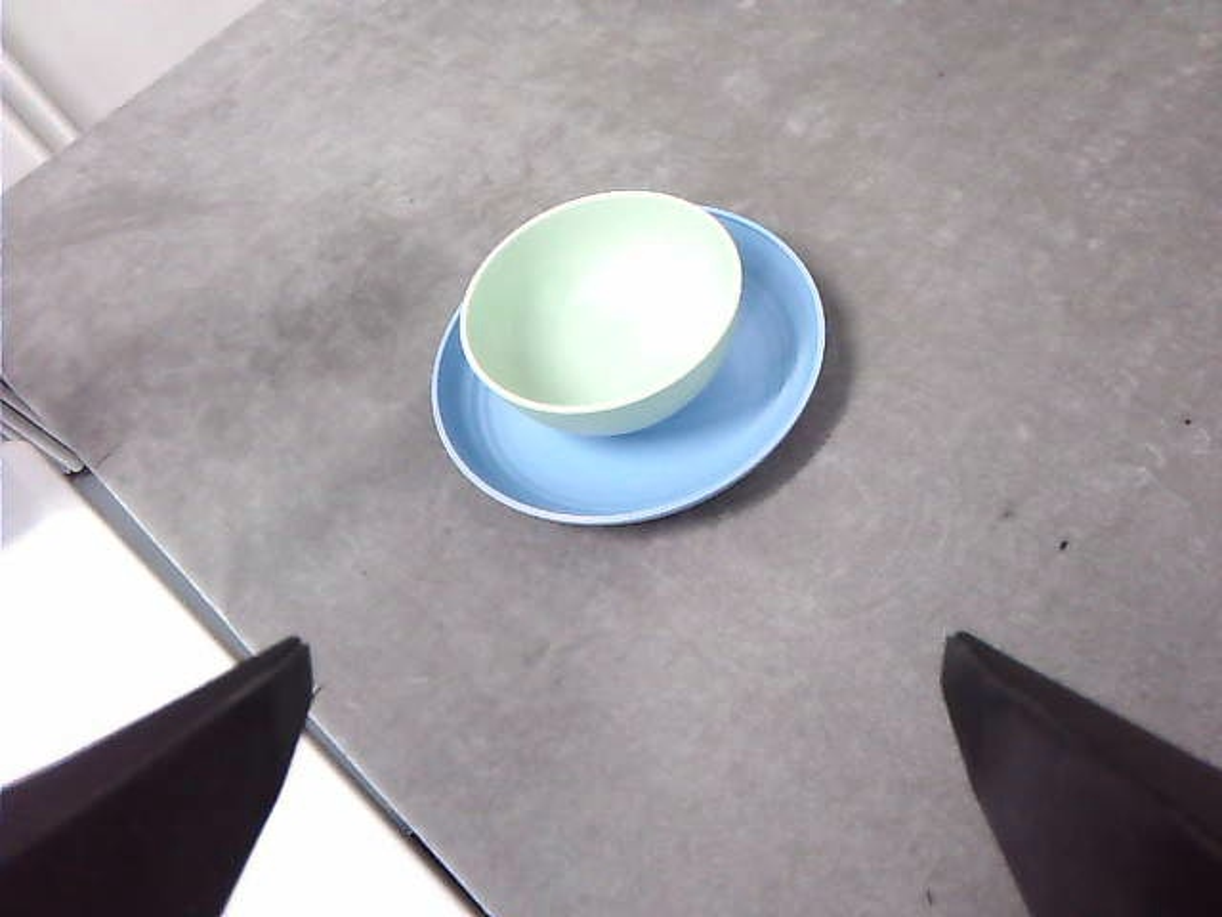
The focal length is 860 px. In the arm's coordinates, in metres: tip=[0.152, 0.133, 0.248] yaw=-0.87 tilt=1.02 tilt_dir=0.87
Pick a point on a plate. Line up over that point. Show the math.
Plate: pixel (554, 476)
Going straight down, the gripper lands at: (794, 911)
Offset right in the picture ≈ -0.093 m
Offset up in the picture ≈ 0.189 m
Picture right, in the arm's axes = (cos(yaw), sin(yaw)) = (cos(-0.87), sin(-0.87)) = (0.645, -0.764)
Picture up, in the arm's axes = (-sin(yaw), cos(yaw)) = (0.764, 0.645)
Move = offset right · picture right + offset up · picture up = -0.093 · (0.645, -0.764) + 0.189 · (0.764, 0.645) = (0.084, 0.193) m
Target = tip + move = (0.152, 0.133) + (0.084, 0.193) = (0.236, 0.326) m
Length of the move = √(0.084² + 0.193²) = 0.210 m
Lined up before moving (within 0.02 m)? 0.210 ≥ 0.02, so no
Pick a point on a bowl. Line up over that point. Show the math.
Bowl: pixel (596, 319)
Going straight down, the gripper lands at: (794, 911)
Offset right in the picture ≈ -0.071 m
Offset up in the picture ≈ 0.279 m
Picture right, in the arm's axes = (cos(yaw), sin(yaw)) = (cos(-0.87), sin(-0.87)) = (0.645, -0.764)
Picture up, in the arm's axes = (-sin(yaw), cos(yaw)) = (0.764, 0.645)
Move = offset right · picture right + offset up · picture up = -0.071 · (0.645, -0.764) + 0.279 · (0.764, 0.645) = (0.167, 0.234) m
Target = tip + move = (0.152, 0.133) + (0.167, 0.234) = (0.319, 0.367) m
Length of the move = √(0.167² + 0.234²) = 0.287 m
Lined up before moving (within 0.02 m)? 0.287 ≥ 0.02, so no
